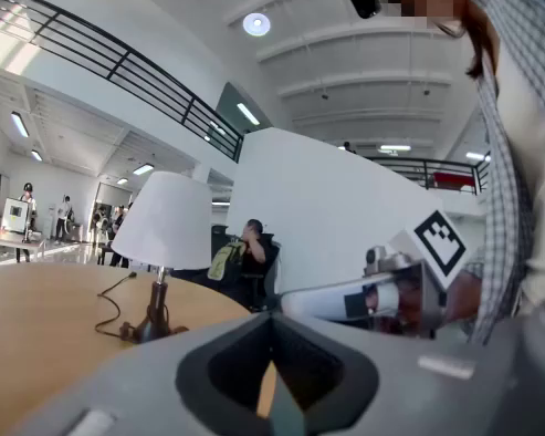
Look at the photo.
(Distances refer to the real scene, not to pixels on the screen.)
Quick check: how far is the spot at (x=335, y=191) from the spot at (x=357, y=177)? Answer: 0.39 meters.
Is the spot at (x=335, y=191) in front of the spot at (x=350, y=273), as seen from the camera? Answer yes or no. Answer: No.
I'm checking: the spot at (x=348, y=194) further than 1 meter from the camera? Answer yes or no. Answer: Yes.
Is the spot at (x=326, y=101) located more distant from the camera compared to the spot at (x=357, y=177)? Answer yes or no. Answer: Yes.
